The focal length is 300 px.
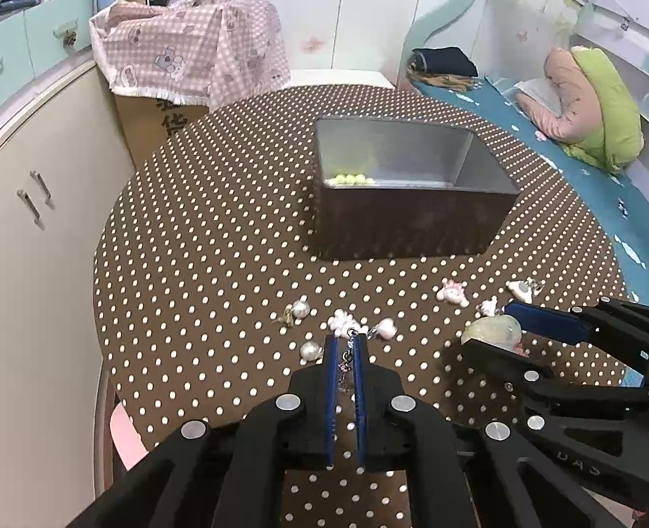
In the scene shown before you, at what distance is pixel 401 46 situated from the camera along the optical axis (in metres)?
1.343

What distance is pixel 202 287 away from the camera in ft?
0.688

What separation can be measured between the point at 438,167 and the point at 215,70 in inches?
30.68

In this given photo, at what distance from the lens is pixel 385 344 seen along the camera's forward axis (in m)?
0.188

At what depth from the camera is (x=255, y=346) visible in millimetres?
184

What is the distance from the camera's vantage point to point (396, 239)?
0.696 ft

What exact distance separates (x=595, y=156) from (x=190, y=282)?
1.673m

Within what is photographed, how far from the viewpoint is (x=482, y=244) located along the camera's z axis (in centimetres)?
22.6

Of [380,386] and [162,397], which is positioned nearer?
[380,386]

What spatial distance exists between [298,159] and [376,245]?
147 millimetres

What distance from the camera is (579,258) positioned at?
240mm

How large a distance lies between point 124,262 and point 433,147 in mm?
292

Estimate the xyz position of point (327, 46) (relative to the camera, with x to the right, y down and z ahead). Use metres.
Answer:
(-0.008, -1.162, 1.335)

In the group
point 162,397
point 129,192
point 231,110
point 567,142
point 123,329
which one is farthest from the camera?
point 567,142

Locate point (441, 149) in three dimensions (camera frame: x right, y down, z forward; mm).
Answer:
(108, -108, 257)

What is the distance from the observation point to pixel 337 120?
9.07 inches

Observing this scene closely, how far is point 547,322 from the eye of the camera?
145 millimetres

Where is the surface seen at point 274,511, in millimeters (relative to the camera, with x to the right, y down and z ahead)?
(-10, 46, 42)

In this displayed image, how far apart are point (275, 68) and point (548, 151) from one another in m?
1.282

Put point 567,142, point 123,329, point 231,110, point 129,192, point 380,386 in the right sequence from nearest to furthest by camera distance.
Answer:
point 380,386
point 123,329
point 129,192
point 231,110
point 567,142

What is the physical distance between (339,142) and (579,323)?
225 millimetres

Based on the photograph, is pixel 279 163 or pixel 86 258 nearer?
pixel 279 163

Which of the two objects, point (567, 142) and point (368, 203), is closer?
point (368, 203)
